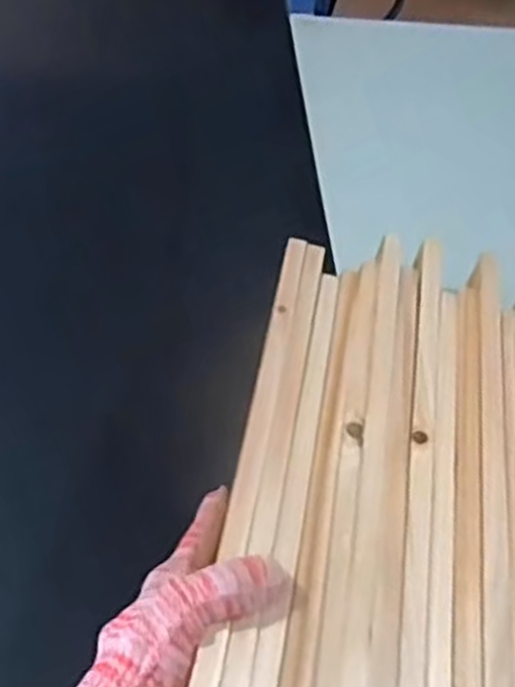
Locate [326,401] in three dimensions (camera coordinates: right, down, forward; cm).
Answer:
(4.5, 3.8, 52.1)

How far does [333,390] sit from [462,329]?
12.0 cm

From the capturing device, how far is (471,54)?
1069mm

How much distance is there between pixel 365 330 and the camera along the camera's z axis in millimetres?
567

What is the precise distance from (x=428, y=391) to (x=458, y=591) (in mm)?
138

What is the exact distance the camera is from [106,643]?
406mm

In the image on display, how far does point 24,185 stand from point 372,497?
1.677 feet

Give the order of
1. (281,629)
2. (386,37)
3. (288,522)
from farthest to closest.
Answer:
(386,37)
(288,522)
(281,629)

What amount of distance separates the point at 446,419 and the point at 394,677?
17.2cm

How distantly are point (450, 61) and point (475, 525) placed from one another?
0.791 meters

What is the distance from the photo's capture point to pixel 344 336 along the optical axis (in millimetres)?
561

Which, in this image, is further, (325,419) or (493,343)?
(493,343)

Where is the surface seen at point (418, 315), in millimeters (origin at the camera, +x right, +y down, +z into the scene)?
(120, -21, 586)

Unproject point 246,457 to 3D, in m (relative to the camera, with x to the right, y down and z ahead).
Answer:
(-0.007, 0.070, 0.485)

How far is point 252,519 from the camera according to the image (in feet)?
1.496

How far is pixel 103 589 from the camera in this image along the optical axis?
26.56 inches

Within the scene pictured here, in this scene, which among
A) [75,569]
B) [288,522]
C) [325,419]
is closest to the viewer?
[288,522]

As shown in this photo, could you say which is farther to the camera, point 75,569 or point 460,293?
point 75,569

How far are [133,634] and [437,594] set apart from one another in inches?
6.68

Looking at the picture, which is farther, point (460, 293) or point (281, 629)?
point (460, 293)

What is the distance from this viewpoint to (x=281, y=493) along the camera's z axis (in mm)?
470

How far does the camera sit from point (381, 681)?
413mm

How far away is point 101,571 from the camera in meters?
0.681
